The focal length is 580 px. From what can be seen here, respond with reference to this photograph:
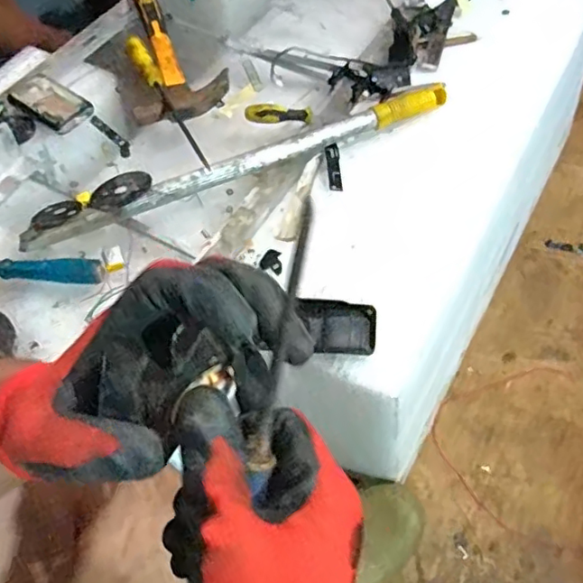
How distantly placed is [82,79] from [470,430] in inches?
28.30

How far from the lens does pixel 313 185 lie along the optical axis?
0.704 m

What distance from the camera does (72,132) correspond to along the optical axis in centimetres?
71.7

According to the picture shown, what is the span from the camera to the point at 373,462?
25.96 inches

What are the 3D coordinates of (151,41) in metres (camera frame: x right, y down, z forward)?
(-0.189, -0.337, 0.782)

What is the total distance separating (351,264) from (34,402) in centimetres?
41.9

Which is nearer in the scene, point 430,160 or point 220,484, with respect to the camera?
point 220,484

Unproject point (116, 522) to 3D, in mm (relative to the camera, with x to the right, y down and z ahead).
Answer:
(-131, 174, 435)

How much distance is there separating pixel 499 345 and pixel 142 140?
0.613 meters

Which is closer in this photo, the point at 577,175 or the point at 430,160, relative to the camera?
the point at 430,160

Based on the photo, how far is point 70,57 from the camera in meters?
0.802

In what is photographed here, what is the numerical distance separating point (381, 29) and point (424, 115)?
0.633 feet

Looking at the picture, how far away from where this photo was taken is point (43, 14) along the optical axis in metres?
1.254

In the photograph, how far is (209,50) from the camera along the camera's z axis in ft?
2.736

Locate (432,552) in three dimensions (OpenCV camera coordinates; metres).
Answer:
(0.178, 0.329, 0.732)

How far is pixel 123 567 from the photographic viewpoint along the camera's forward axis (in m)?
0.438

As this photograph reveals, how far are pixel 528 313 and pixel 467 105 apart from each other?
370 mm

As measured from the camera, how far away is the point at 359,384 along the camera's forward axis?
53.8cm

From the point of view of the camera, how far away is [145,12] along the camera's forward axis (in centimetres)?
84.3

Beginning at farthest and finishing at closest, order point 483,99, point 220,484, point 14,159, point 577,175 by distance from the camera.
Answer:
point 577,175
point 483,99
point 14,159
point 220,484

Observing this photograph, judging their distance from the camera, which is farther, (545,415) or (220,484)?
(545,415)

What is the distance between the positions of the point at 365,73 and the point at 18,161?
0.458 meters

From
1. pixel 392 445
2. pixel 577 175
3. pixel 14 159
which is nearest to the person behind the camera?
pixel 392 445
